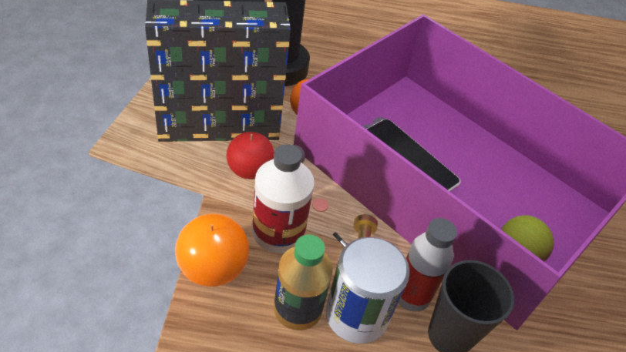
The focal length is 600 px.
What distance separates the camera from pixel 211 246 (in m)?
0.651

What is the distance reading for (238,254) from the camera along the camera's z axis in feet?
2.182

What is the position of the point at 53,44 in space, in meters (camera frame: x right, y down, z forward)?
(-0.984, -0.500, 2.265)

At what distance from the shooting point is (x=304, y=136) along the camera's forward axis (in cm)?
82.5

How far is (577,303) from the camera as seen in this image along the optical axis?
74.6cm

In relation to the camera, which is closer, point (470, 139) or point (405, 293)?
point (405, 293)

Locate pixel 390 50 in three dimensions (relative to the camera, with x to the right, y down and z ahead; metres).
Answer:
(0.115, -0.186, 0.891)

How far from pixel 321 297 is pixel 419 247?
0.385ft

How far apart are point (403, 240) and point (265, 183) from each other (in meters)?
0.214

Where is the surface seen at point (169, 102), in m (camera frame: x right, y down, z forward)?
(-0.188, -0.096, 0.787)

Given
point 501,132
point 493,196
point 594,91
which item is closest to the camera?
point 493,196

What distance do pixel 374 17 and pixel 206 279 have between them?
2.102 feet

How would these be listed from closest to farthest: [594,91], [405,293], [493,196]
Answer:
[405,293] < [493,196] < [594,91]

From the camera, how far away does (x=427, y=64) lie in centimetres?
94.6

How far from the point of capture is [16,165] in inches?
73.56

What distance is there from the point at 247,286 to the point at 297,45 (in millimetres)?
395

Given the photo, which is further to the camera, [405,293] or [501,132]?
[501,132]

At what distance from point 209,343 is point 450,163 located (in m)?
0.429

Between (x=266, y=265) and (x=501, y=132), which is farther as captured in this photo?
(x=501, y=132)

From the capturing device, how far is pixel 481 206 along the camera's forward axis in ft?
2.708

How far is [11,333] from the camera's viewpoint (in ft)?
4.985

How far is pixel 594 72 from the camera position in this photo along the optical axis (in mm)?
1066

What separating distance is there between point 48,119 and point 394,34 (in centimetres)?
152.4
